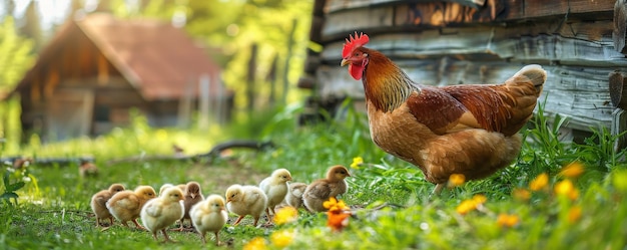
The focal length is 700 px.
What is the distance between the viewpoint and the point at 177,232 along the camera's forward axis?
4852mm

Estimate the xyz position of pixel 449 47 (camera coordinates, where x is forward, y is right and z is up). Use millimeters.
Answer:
(7293, 1415, 804)

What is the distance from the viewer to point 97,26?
19.4 m

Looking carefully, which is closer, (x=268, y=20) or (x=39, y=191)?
(x=39, y=191)

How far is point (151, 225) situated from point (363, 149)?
3.74m

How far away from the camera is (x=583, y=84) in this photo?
557 cm

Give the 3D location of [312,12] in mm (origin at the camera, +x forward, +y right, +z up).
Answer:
(10281, -7, 1649)

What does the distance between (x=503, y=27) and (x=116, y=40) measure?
48.0 ft

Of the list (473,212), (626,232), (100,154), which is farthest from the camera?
(100,154)

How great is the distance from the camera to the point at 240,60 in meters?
28.1

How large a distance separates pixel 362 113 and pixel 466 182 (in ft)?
11.0

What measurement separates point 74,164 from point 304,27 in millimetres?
14114

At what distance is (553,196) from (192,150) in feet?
35.9

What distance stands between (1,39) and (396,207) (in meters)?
18.2

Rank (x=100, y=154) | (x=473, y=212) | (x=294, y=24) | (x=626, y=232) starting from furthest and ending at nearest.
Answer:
(x=294, y=24)
(x=100, y=154)
(x=473, y=212)
(x=626, y=232)

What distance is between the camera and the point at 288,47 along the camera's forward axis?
20016mm

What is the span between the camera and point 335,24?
9.63 metres

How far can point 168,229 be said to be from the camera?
195 inches

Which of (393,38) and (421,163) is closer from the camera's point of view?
(421,163)

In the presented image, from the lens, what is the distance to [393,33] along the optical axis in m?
8.41

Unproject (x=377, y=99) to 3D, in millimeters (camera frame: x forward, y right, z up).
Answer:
(4969, 452, 178)

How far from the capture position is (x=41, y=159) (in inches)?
343

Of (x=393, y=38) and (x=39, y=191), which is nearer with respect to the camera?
(x=39, y=191)
